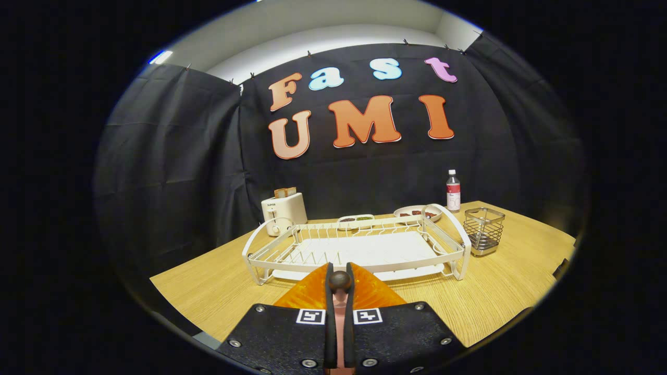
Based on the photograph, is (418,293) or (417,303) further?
(418,293)

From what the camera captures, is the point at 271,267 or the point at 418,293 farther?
the point at 271,267

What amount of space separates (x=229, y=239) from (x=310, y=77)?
1246 millimetres

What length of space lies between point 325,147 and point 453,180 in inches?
25.47

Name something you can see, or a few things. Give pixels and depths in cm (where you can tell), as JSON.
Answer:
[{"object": "orange ribbed plate", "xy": [307, 295], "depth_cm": 8.8}, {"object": "small white tray", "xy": [356, 221]}, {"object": "spoon", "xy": [339, 282], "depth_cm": 10.0}, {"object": "wooden table", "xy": [511, 291]}, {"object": "bottle", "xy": [454, 190], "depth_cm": 56.5}, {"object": "white toaster", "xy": [284, 212], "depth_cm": 59.0}]

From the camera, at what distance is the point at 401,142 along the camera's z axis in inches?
30.44

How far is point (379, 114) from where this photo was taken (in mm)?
773

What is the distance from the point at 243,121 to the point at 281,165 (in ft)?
1.780

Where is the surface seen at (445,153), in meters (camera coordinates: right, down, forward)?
(0.543, -0.236, 0.720)

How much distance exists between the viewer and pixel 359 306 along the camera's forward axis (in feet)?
0.246

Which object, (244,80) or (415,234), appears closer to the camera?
(415,234)

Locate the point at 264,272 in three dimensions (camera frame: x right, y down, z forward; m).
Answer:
(-0.158, 0.191, 0.307)

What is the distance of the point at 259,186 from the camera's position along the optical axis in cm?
101.3

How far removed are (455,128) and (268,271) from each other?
3.400 feet

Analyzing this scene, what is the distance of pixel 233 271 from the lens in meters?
0.330

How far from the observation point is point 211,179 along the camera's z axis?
2.605ft

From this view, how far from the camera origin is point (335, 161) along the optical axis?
87.3 centimetres

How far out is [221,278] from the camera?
28.5 cm
